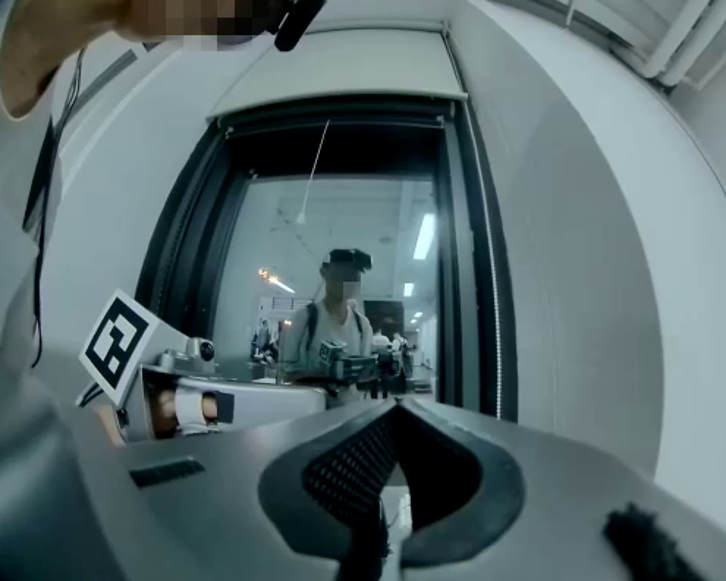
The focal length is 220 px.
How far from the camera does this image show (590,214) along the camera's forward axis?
0.149 m

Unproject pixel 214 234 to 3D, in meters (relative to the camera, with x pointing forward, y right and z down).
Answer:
(0.601, -0.440, -0.162)

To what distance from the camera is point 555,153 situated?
0.628 ft

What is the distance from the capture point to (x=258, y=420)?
0.127 m

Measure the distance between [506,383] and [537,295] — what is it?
0.473 feet

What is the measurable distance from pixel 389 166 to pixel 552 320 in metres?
0.616

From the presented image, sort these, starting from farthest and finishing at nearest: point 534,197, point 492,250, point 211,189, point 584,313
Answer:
point 211,189 > point 492,250 > point 534,197 > point 584,313

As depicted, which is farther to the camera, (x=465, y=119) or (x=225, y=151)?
(x=225, y=151)

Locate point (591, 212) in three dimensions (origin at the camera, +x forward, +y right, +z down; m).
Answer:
(0.147, 0.230, -0.082)

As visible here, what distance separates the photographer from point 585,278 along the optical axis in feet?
0.528

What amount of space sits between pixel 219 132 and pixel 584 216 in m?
0.880

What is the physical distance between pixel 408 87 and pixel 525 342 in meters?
0.651

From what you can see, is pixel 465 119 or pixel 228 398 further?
pixel 465 119

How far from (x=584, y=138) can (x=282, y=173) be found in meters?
0.782

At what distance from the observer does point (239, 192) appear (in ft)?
2.218

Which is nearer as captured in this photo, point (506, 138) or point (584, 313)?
point (584, 313)

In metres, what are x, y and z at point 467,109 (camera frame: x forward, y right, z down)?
(0.435, 0.252, -0.476)

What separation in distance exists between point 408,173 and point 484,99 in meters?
0.307

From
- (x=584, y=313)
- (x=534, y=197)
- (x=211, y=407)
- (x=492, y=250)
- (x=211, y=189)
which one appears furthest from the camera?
(x=211, y=189)

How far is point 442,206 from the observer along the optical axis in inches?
19.00

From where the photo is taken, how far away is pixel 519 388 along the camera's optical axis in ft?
0.891

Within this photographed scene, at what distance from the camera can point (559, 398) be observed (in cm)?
18.7

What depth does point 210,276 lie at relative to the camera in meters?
0.597
